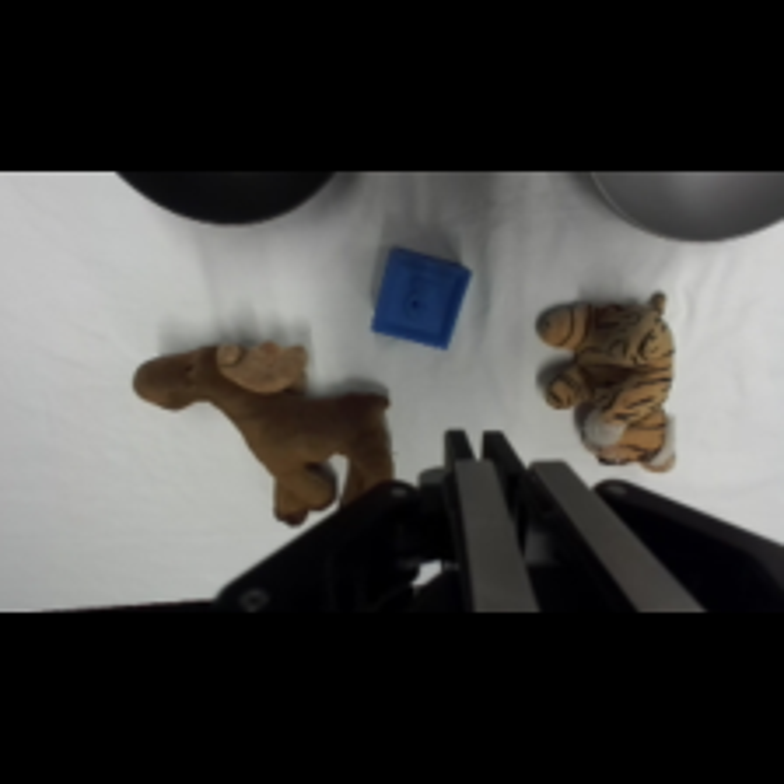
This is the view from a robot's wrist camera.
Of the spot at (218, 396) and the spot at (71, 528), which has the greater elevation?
the spot at (218, 396)

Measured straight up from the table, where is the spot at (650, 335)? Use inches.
2.7 inches

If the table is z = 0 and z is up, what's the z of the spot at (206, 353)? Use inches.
1.5 inches

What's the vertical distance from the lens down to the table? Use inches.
13.4 inches

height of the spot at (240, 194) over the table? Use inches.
0.8 inches

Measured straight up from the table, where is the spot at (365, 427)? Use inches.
1.3 inches

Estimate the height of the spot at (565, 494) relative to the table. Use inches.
10.1 inches

